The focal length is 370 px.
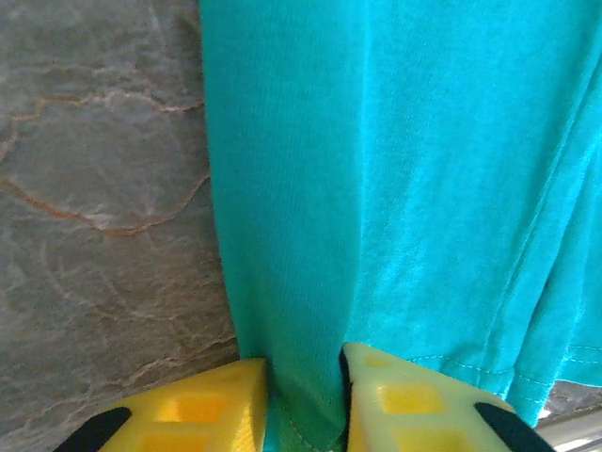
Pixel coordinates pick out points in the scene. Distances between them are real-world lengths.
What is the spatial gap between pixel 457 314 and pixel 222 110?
0.093 m

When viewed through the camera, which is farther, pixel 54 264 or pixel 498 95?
pixel 498 95

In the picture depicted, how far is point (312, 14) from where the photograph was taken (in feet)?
0.198

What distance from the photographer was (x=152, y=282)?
0.074m

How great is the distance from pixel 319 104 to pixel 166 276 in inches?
1.77

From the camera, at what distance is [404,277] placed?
9.8 centimetres

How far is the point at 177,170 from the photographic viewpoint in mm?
67

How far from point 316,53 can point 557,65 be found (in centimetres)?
6.7

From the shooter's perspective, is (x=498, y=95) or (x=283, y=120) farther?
(x=498, y=95)

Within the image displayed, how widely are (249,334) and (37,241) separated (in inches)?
1.76

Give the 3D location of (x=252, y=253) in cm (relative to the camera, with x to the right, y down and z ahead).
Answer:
(-0.9, 0.5, 7.3)

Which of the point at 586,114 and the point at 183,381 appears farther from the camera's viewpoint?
the point at 586,114

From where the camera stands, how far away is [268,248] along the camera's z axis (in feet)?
0.237

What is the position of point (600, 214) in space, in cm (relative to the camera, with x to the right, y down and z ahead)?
(9.8, -0.4, 11.8)

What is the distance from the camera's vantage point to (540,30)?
0.084 metres

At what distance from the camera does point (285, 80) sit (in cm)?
6.3

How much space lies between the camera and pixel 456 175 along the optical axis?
0.092 m

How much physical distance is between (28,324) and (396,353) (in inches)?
3.64

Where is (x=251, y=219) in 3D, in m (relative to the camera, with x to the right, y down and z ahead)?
(-0.008, -0.001, 0.070)

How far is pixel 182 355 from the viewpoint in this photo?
0.084 metres
